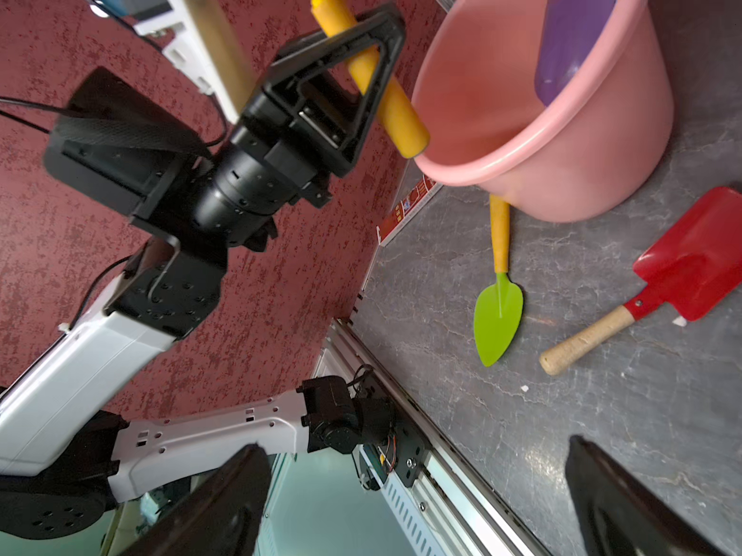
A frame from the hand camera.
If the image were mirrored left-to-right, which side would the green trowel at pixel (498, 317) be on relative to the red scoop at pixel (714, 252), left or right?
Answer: right
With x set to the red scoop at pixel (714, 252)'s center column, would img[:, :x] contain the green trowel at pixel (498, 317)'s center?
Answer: yes
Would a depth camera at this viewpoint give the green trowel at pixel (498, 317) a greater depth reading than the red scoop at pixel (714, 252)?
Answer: yes
